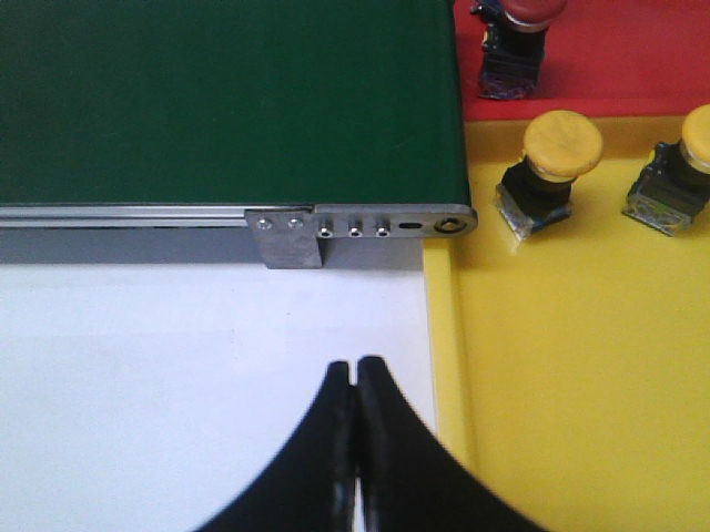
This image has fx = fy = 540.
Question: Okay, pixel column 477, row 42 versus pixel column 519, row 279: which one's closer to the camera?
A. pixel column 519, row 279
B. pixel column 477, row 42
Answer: A

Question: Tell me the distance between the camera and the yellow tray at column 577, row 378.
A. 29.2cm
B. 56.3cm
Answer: A

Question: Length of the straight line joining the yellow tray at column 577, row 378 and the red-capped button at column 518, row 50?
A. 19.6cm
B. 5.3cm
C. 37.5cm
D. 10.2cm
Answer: A

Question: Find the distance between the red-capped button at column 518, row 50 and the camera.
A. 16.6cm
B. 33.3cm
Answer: B

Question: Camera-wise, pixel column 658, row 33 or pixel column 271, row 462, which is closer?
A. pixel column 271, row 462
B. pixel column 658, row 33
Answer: A

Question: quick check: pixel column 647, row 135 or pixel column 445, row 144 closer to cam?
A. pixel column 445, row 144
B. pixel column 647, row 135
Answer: A

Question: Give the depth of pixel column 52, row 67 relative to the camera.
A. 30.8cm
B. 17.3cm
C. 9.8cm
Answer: A

